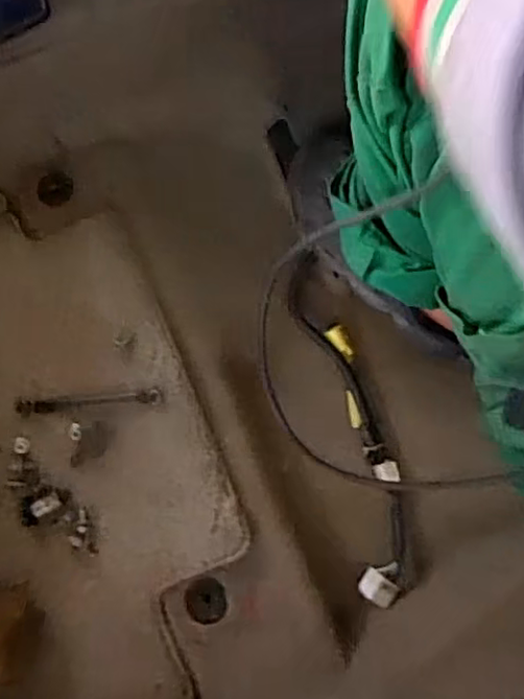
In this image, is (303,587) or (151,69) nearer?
(151,69)

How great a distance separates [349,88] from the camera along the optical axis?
0.296 m

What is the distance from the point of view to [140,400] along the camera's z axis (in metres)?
0.575

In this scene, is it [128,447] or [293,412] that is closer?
[128,447]

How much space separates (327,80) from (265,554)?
440mm

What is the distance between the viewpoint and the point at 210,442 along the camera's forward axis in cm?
58.5

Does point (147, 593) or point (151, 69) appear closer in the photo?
point (151, 69)

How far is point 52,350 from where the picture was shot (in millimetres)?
585

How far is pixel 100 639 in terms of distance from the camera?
0.587 metres

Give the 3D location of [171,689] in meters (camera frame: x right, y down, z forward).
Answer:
(-0.084, 0.282, 0.603)

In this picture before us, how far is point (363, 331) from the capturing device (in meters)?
0.636

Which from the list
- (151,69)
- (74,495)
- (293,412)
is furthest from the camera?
(293,412)

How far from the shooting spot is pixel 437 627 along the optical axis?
1.898ft

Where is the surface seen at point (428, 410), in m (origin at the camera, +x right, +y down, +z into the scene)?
(0.146, 0.047, 0.625)

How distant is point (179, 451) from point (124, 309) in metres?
0.135

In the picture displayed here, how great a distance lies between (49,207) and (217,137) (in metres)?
0.185

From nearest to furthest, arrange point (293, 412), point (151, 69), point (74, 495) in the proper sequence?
1. point (151, 69)
2. point (74, 495)
3. point (293, 412)

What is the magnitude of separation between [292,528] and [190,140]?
1.232ft

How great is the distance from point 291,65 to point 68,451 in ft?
1.368

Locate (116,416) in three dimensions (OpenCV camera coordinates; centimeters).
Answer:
(-13.5, 5.6, 57.9)

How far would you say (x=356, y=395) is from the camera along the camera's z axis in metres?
0.632

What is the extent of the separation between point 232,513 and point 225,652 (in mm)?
108

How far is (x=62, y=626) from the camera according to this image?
0.580m
